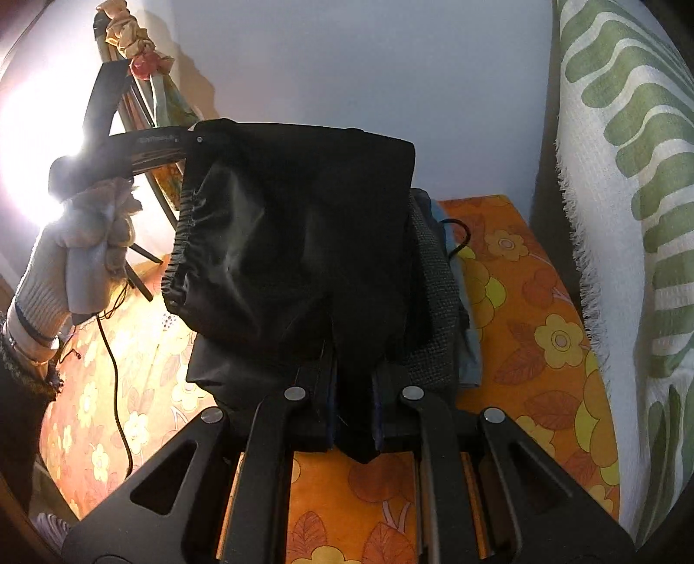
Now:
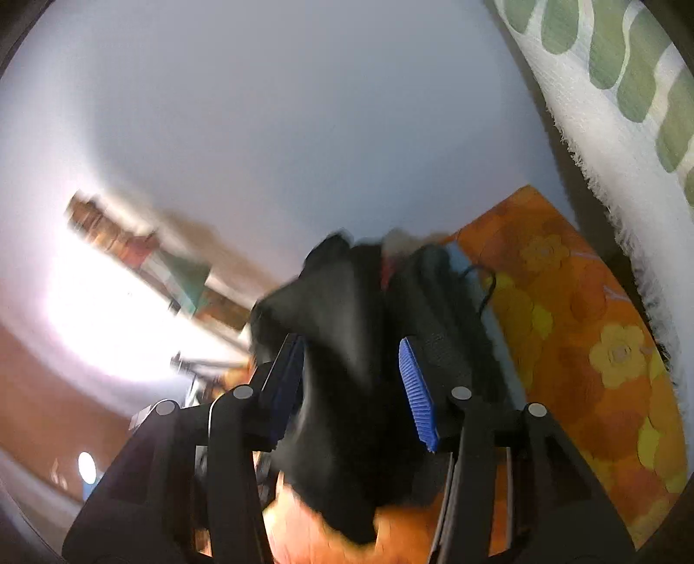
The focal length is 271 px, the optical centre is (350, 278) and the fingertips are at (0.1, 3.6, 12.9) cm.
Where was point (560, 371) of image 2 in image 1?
[508, 338]
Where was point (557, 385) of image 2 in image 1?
[505, 348]
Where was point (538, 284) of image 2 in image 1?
[497, 265]
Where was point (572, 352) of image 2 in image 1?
[520, 326]
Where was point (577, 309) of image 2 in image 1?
[528, 295]
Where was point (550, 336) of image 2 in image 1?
[501, 306]
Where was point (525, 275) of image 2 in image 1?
[486, 254]
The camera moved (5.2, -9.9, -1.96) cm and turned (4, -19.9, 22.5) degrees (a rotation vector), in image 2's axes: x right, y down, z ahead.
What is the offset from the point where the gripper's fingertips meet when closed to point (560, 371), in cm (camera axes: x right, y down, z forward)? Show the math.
Match in image 1: (508, 338)
Lens distortion: too large to triangulate
Depth ≈ 19.2 cm
Right of the camera ≈ 20.5 cm
Down from the camera ≈ 9.1 cm
From the fingertips = (right, down, depth) − fingertips = (20.5, 9.1, 19.2) − (0.1, 3.6, 12.9) = (20.4, 5.5, 6.3) cm
If I closed now, would that point be between the fingertips? no
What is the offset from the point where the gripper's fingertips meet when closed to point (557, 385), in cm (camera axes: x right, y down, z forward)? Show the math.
Match in image 1: (505, 348)
Lens distortion: too large to triangulate
Depth ≈ 18.7 cm
Right of the camera ≈ 19.8 cm
Down from the camera ≈ 10.3 cm
From the fingertips = (right, down, depth) − fingertips = (19.8, 10.3, 18.7) − (0.1, 3.6, 12.9) = (19.7, 6.7, 5.8) cm
If I closed now, would that point be between the fingertips? no
